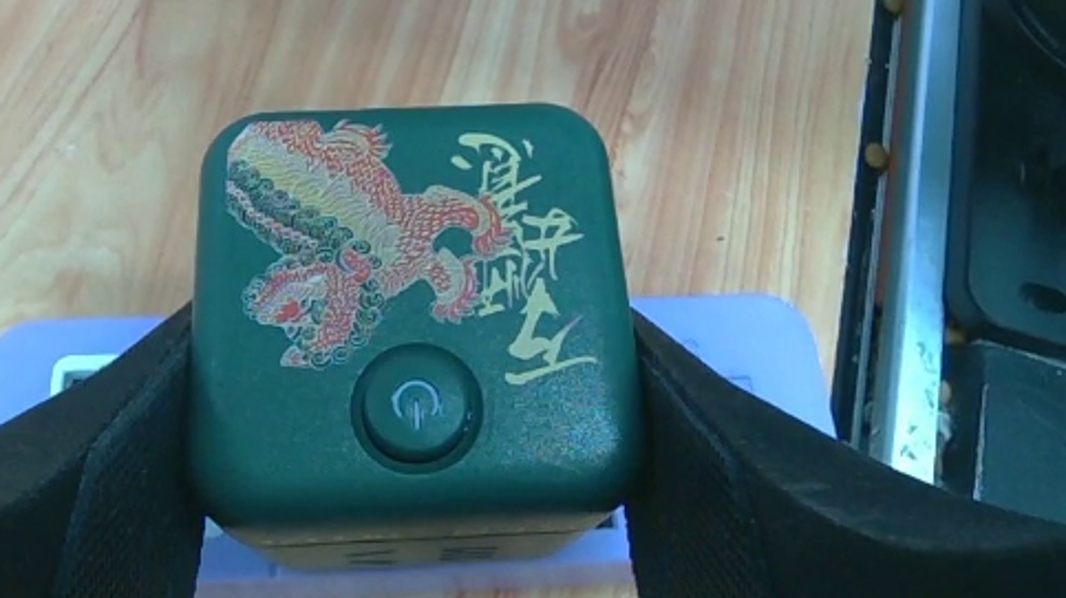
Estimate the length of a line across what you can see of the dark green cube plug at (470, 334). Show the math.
Actual size: about 5.4 cm
Opposite edges: (195, 345), (632, 328)
Size in pixels = sqrt((632 - 195)^2 + (345 - 328)^2) = 437 px
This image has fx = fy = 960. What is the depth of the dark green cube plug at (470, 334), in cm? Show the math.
Distance = focal length * actual size / size in pixels = 960 * 5.4 / 437 = 11.9 cm
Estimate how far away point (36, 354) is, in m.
0.17
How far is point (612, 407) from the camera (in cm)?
11.4
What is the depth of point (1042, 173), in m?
0.23
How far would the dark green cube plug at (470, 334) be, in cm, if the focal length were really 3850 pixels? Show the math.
Distance = focal length * actual size / size in pixels = 3850 * 5.4 / 437 = 47.6 cm
